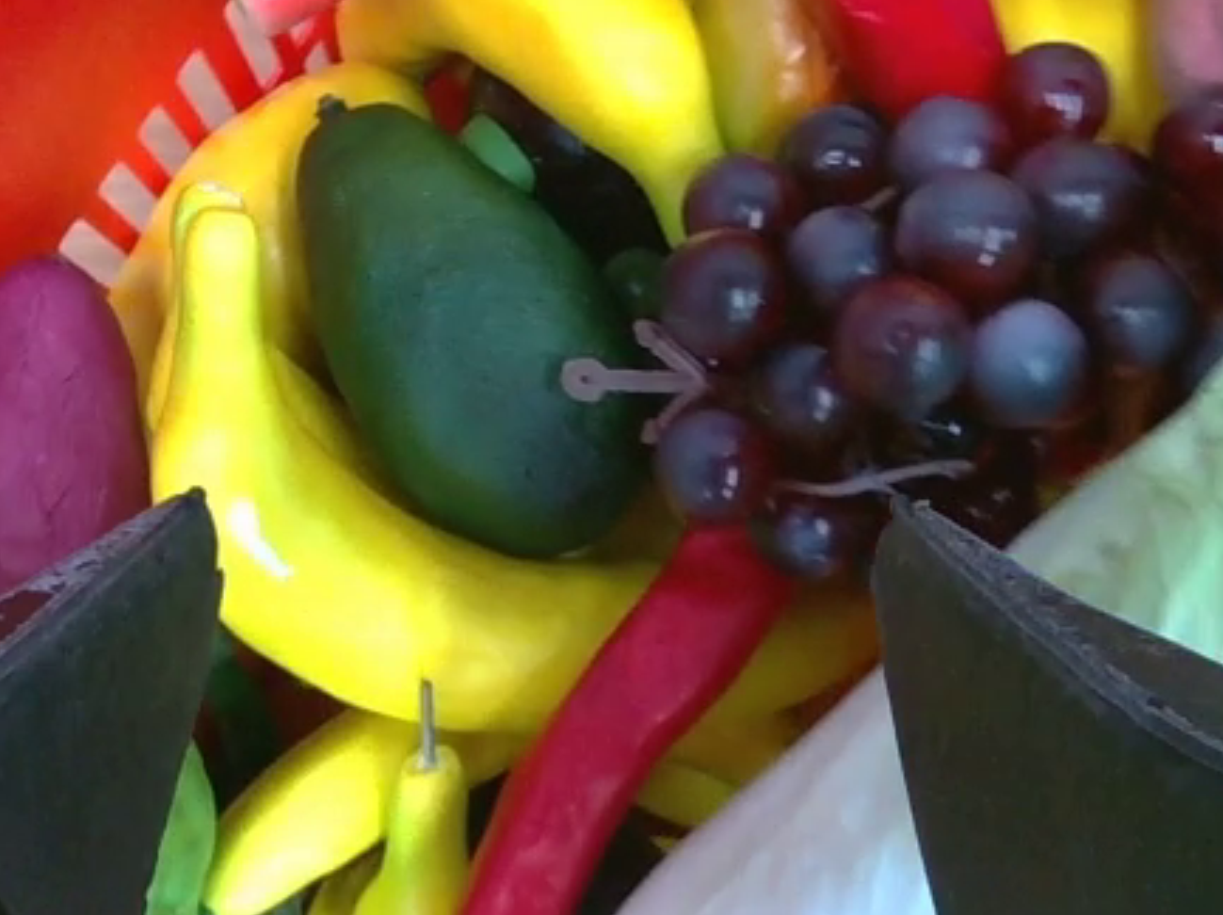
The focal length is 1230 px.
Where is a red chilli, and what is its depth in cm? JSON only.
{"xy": [608, 741], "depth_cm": 21.2}
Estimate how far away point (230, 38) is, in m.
0.28
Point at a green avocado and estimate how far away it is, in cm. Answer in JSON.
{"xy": [458, 317], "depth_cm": 22.6}
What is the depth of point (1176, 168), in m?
0.20
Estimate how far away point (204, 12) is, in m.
0.26
